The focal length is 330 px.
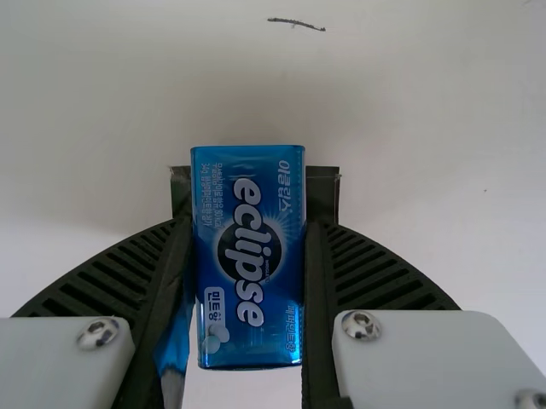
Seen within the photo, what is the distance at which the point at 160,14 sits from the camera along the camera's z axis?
0.121 metres

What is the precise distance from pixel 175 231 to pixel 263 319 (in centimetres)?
4.2

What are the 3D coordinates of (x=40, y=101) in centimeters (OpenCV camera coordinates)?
(-8.7, -3.6, 12.3)

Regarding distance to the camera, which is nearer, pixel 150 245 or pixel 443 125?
pixel 150 245

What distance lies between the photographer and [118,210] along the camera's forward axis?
13.3 cm

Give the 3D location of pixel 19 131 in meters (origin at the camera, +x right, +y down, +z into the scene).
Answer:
(-0.096, -0.025, 0.124)

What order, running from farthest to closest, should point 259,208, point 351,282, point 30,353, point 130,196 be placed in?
point 130,196 → point 259,208 → point 351,282 → point 30,353

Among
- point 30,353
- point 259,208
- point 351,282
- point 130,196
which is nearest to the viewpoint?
point 30,353

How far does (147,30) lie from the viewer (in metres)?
0.122

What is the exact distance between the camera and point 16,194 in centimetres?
12.8

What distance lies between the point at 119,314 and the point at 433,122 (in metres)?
0.133

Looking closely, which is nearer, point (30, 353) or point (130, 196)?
point (30, 353)

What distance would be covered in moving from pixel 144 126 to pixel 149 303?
0.074m

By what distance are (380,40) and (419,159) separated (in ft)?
0.167

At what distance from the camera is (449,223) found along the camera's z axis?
14.7 centimetres

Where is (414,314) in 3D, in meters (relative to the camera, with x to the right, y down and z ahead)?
(0.029, 0.024, 0.068)

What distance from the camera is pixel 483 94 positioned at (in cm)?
13.8

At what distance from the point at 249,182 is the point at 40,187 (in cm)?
8.4

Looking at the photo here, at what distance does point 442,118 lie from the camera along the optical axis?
0.138 metres

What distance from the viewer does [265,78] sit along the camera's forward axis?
0.129 meters

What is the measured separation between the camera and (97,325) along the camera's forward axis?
0.066 metres

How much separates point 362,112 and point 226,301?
0.293 ft

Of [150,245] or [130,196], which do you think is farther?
[130,196]
